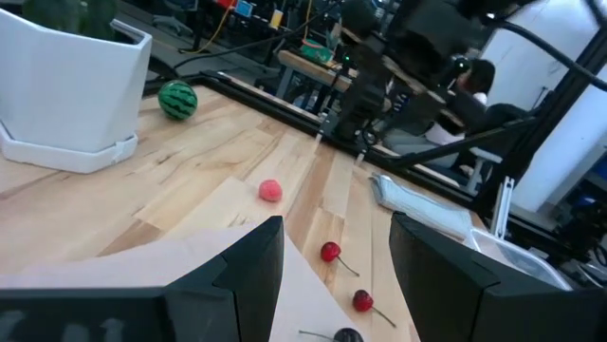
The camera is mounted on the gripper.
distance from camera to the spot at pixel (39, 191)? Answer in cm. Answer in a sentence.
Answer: The spot at pixel (39, 191) appears at a camera distance of 28.0 cm.
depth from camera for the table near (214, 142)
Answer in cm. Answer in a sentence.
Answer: The table near (214, 142) appears at a camera distance of 50.3 cm.
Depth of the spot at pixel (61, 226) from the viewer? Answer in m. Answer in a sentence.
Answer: The estimated depth of the spot at pixel (61, 226) from the camera is 0.259 m.
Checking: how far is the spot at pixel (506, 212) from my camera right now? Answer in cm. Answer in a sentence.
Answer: In this image, the depth of the spot at pixel (506, 212) is roughly 64.7 cm.
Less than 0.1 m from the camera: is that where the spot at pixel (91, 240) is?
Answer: No
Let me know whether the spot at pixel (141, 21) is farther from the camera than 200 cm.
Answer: Yes
